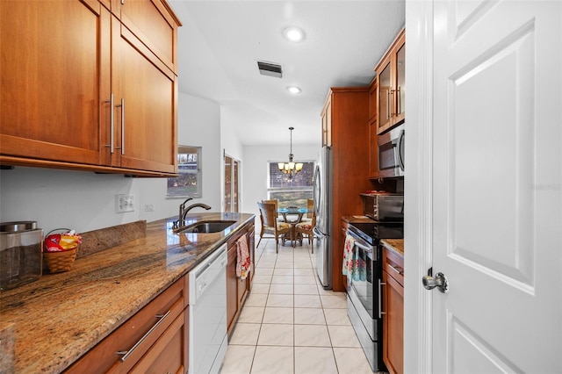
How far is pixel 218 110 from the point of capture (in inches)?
169

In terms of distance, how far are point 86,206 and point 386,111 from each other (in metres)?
2.32

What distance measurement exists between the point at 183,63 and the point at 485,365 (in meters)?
3.52

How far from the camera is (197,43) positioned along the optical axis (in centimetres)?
255

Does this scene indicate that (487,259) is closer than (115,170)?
Yes

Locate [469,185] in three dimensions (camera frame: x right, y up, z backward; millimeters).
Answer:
(587, 4, -766)

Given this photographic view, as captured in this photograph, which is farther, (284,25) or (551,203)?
(284,25)

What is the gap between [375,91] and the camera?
2.71 meters

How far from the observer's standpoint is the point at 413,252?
3.58 ft

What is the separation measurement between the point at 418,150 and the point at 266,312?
2102 millimetres

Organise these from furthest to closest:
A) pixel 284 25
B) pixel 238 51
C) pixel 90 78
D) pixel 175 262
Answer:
pixel 238 51
pixel 284 25
pixel 175 262
pixel 90 78

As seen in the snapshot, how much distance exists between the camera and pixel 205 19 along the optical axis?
2.15 meters

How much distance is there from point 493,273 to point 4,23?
4.93 ft

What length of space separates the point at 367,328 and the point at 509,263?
53.7 inches

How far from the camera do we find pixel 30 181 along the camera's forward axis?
102 cm

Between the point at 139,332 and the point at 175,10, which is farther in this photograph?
the point at 175,10

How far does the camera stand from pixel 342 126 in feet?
9.55

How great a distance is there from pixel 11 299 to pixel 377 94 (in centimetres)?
274

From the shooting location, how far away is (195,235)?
1.71 m

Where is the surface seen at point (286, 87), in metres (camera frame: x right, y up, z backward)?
(0.08, 1.34, -3.30)

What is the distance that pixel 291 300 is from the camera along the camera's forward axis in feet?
8.80

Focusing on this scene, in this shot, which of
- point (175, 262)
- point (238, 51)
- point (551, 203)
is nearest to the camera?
point (551, 203)

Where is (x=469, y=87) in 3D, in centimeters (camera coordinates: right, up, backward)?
(59, 31, -77)
